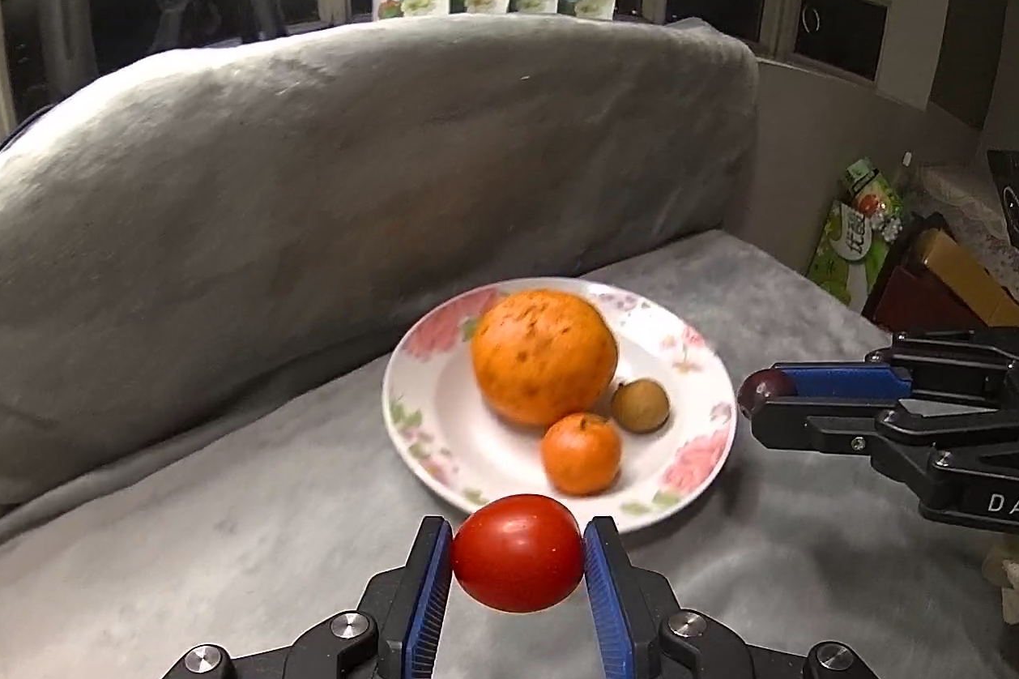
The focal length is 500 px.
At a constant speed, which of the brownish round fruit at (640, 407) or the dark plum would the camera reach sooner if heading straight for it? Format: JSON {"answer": "the dark plum"}
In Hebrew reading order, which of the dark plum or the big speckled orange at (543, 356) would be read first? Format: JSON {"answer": "the dark plum"}
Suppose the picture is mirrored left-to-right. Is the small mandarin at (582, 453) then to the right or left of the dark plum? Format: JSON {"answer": "right"}
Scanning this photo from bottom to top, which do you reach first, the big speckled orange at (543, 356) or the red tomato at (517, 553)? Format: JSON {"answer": "the red tomato"}
